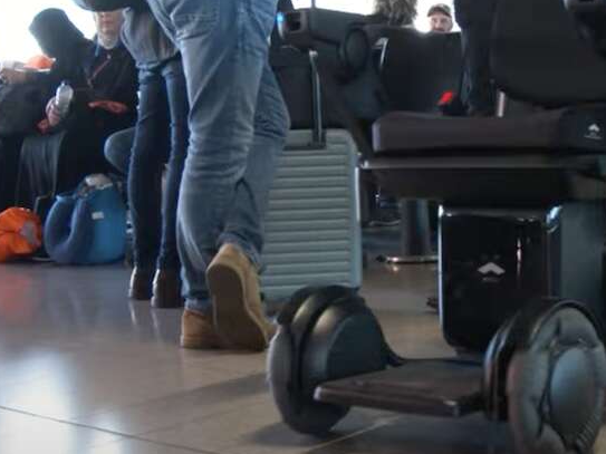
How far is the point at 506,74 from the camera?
2398 millimetres

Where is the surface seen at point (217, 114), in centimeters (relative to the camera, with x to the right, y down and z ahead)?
(-19, -25, 281)

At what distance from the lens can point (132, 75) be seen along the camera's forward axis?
536 centimetres

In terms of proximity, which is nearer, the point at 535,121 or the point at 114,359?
the point at 535,121

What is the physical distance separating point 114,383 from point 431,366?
79cm

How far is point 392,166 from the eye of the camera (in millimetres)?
2172

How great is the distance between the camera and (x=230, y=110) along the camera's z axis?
2808 mm

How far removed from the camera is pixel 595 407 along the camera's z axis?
1.81 metres

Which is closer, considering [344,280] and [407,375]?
[407,375]

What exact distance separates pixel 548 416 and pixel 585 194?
50 centimetres

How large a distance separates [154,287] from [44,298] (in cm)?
50

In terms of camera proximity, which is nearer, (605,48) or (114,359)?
(605,48)

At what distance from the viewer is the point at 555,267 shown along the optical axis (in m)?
2.08

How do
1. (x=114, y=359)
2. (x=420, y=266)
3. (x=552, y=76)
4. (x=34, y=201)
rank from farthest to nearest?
(x=34, y=201) → (x=420, y=266) → (x=114, y=359) → (x=552, y=76)

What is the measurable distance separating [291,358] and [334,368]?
0.23ft

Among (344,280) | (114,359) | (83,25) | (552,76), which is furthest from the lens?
(83,25)

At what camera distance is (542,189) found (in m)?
2.06

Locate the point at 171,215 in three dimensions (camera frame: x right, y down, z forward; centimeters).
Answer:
(-36, -3, 354)

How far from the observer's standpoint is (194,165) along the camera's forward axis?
2.85m

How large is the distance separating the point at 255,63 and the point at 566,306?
48.7 inches

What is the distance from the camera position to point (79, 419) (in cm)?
224

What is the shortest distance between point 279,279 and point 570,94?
149 cm

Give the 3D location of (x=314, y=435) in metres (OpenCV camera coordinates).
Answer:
(0.02, 0.33, 2.02)
